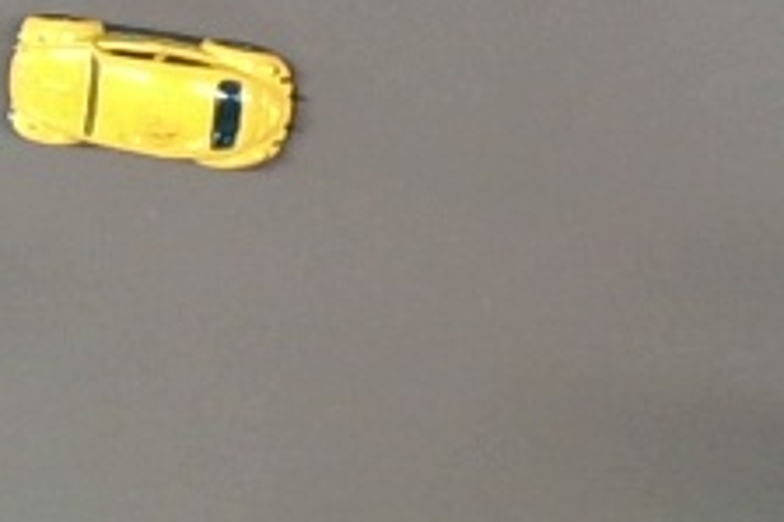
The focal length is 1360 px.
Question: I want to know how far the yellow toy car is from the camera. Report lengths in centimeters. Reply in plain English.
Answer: Around 48.7cm.

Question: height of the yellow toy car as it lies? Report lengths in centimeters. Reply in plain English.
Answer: It stands 3.8cm high.

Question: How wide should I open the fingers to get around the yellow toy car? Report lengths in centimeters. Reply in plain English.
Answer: Around 4.6cm across.

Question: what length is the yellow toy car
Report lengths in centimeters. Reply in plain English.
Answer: It's about 10.4cm long.

